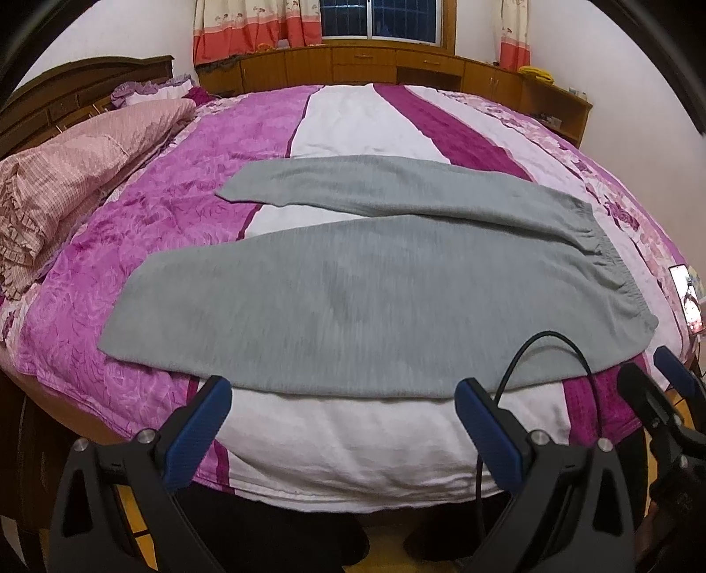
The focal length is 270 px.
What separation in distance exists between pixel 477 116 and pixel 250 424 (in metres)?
1.03

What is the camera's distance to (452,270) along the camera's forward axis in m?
0.23

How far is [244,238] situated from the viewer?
27.1cm

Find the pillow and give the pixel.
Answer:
[75, 176]

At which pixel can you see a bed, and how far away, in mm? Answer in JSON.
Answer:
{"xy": [353, 441], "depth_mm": 151}

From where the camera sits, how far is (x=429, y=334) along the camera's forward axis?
7.51 inches

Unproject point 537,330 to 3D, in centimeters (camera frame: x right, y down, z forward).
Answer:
(16.8, 2.5, 18.7)

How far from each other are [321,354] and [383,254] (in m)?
0.11

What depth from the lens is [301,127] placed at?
537 mm

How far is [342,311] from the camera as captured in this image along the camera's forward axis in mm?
205

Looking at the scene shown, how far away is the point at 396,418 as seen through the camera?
0.16 meters

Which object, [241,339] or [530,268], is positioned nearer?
[241,339]

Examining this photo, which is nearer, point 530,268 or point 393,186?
point 530,268

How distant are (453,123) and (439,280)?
2.063ft

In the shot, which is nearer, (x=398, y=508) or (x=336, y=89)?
(x=398, y=508)

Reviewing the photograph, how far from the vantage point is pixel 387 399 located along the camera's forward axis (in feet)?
0.54

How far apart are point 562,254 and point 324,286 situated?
0.28 metres

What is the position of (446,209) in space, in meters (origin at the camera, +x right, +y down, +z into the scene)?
(0.117, -0.102, 0.273)

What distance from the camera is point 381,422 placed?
15.6 cm
